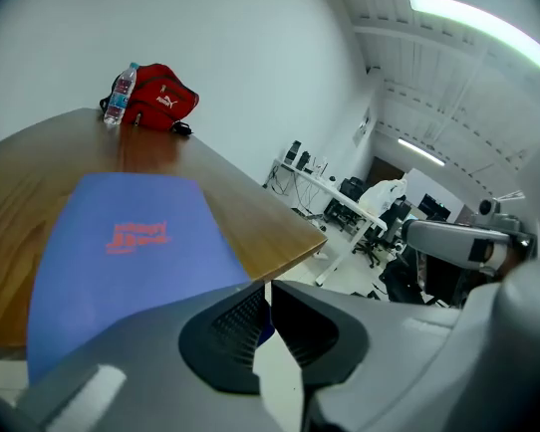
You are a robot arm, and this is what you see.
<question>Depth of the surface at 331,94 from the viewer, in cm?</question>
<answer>137.0</answer>
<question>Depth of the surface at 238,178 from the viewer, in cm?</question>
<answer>36.8</answer>
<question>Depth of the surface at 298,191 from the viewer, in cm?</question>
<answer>187.3</answer>
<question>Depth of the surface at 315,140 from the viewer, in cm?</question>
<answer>172.8</answer>
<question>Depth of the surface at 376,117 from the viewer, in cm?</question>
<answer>219.7</answer>
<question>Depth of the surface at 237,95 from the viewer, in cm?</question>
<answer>81.2</answer>
